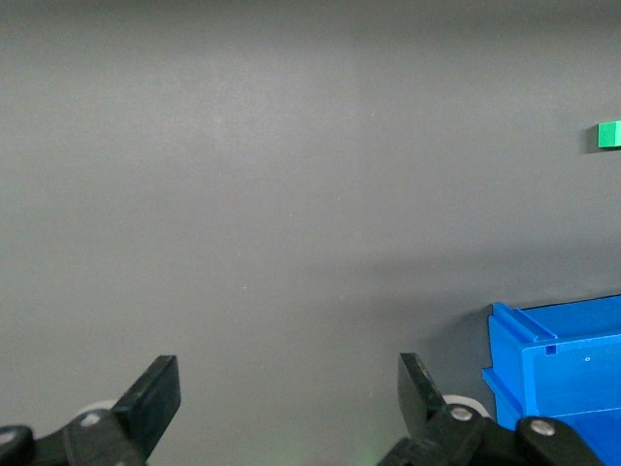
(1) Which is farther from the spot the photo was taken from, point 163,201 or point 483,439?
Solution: Point 163,201
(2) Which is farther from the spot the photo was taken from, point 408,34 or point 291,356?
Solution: Point 291,356
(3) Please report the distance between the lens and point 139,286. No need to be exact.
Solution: About 25 inches
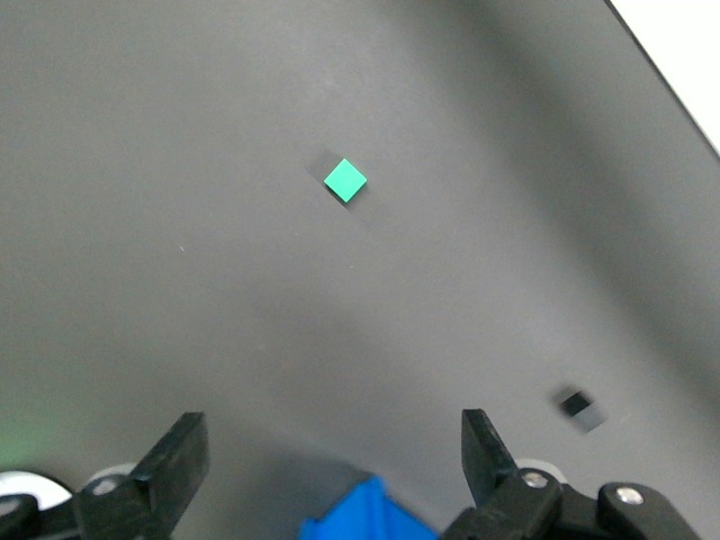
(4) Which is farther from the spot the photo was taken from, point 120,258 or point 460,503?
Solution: Point 460,503
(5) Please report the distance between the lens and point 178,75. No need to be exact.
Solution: About 19 inches
